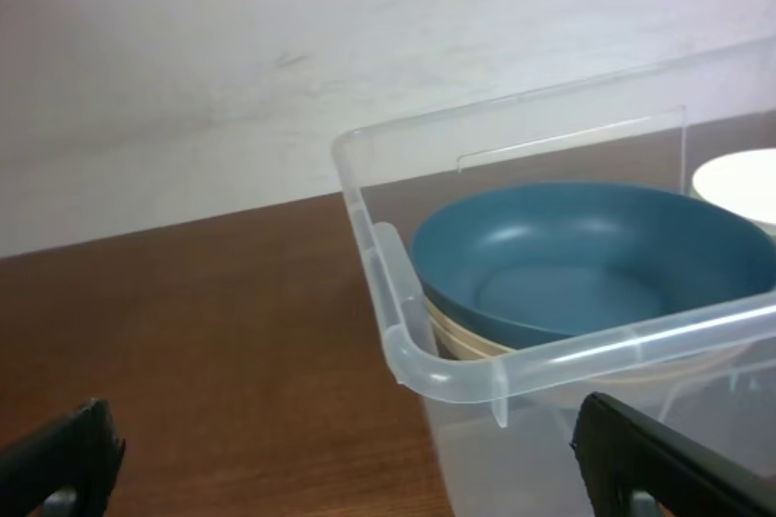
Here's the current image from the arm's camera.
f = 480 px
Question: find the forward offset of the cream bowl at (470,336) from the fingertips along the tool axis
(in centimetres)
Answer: 14.1 centimetres

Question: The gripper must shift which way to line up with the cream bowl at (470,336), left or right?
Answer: Right

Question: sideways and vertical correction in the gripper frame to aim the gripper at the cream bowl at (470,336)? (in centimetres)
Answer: Right 6.4 centimetres / down 8.2 centimetres

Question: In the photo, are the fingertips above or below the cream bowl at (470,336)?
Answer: Below

